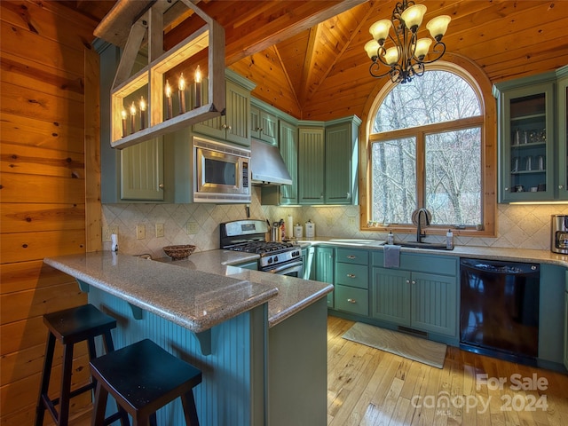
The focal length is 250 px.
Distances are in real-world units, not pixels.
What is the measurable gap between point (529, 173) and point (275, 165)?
2.61 metres

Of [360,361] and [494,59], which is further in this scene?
[494,59]

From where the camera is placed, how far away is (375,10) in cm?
335

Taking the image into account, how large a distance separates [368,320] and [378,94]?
9.95ft

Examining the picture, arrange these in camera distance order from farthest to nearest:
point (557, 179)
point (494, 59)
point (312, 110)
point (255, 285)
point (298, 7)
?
1. point (312, 110)
2. point (494, 59)
3. point (557, 179)
4. point (298, 7)
5. point (255, 285)

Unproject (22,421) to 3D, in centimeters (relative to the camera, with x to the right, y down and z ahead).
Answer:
(-166, 132, 161)

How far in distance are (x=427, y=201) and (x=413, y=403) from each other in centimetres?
231

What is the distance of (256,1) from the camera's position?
1.82 meters

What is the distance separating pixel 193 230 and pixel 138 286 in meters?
1.65

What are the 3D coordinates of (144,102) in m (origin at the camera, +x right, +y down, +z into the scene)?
(-0.73, -0.58, 1.33)

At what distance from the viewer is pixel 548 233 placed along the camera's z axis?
2.55 m

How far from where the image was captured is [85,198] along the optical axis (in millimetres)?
1864

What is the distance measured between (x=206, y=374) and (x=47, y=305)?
1.43m

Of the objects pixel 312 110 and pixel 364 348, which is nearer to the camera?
pixel 364 348

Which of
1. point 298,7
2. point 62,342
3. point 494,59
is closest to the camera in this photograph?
point 62,342

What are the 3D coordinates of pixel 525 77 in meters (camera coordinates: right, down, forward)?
(2.29, -1.28, 2.40)

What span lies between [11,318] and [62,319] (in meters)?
0.47

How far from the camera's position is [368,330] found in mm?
2941

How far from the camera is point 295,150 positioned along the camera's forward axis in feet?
12.0

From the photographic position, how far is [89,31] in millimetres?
1882

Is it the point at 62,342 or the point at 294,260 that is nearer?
the point at 62,342

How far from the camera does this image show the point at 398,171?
3521mm

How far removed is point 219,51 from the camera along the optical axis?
1.01 meters
